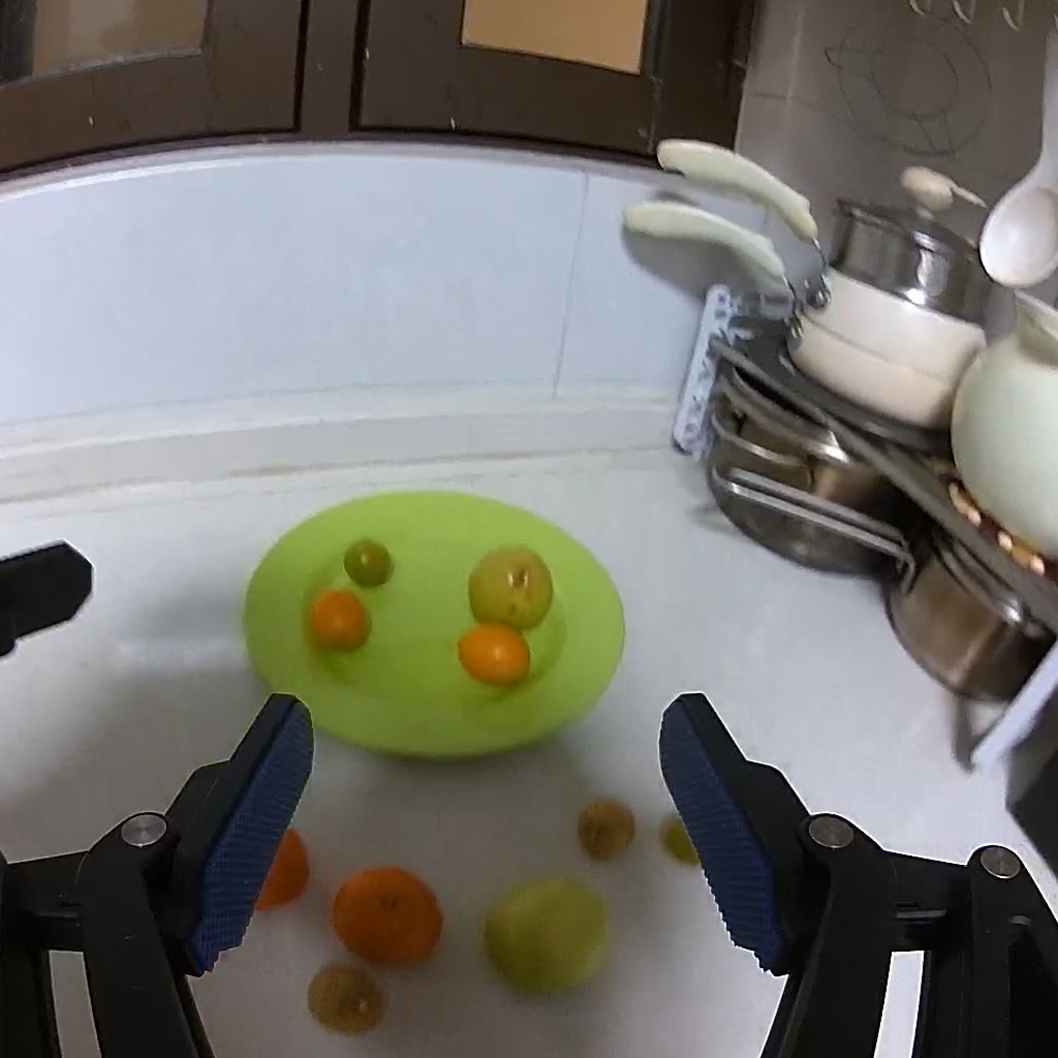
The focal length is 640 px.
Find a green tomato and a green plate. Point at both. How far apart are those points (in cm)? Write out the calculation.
Green tomato: pixel (542, 931), depth ≈ 19.4 cm
Green plate: pixel (400, 693), depth ≈ 32.1 cm
Gap across the image ≈ 8.7 cm
Depth gap = 32.1 − 19.4 = 12.7 cm
Straight-line distance = √(gap across the image² + depth gap²) = √(8.7² + 12.7²) = 15.4 cm
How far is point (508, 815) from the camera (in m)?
0.274
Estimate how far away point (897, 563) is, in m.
0.421
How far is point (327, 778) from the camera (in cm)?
28.0
